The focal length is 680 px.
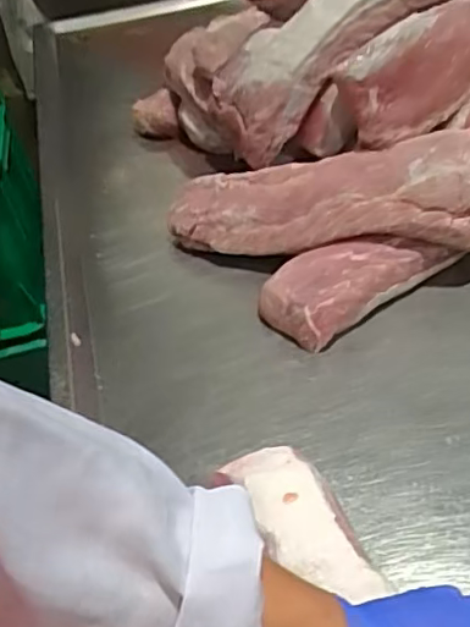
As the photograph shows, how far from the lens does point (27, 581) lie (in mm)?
311

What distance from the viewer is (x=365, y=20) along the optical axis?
903 mm

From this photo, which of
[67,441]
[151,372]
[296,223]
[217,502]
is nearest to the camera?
[67,441]

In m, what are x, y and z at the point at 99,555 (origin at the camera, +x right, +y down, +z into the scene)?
(-0.067, 0.119, 0.333)

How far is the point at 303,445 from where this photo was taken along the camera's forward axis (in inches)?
27.49

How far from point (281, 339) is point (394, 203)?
22.3cm

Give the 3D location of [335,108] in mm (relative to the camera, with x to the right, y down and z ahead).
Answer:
(135, -271, 929)

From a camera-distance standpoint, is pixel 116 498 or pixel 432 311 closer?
pixel 116 498

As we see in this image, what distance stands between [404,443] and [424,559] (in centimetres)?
13.7

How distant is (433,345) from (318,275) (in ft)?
0.549

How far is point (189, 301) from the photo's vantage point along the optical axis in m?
0.947

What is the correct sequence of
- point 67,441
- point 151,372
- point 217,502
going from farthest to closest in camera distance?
point 151,372 → point 217,502 → point 67,441

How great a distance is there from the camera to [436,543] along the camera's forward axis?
23.01 inches

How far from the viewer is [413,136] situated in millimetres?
882

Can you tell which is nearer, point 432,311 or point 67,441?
point 67,441

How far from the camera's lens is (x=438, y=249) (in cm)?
85.9

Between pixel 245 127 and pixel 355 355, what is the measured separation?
341mm

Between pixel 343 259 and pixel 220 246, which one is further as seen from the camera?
pixel 220 246

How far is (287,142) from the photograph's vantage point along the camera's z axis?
0.945 metres

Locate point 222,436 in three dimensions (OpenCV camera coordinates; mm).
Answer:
(-13, 136, 745)

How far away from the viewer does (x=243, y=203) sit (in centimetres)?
95.1

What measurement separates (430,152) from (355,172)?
0.316 feet

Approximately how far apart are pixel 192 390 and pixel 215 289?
21.0 cm
